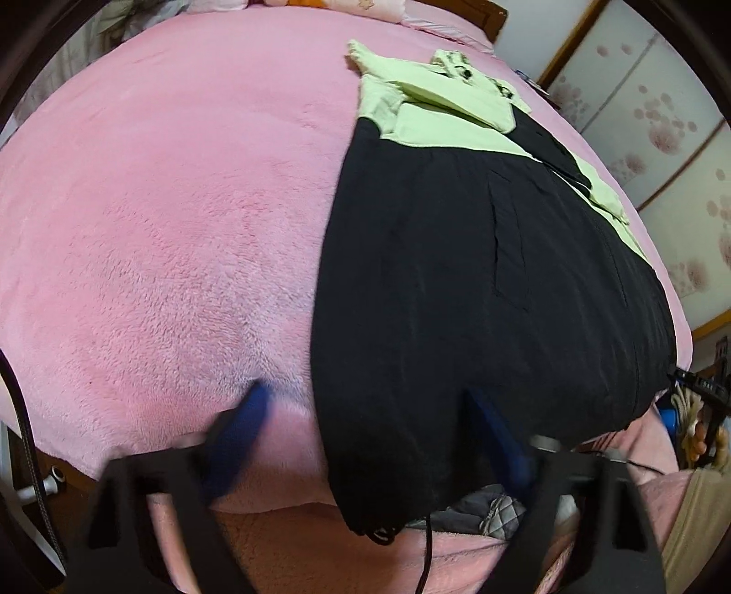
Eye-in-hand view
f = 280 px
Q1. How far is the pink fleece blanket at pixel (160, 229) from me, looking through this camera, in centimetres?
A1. Maybe 11.5 centimetres.

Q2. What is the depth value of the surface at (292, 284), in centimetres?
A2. The camera is 12.6 centimetres from the surface at (292, 284).

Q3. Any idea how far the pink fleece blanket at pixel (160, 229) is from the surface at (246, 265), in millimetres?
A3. Looks like 57 millimetres.

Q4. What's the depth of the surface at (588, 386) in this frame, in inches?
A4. It's roughly 5.8 inches from the lens.

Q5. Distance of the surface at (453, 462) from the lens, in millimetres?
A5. Roughly 106 millimetres from the viewpoint.

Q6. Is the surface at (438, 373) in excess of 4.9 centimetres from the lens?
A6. yes

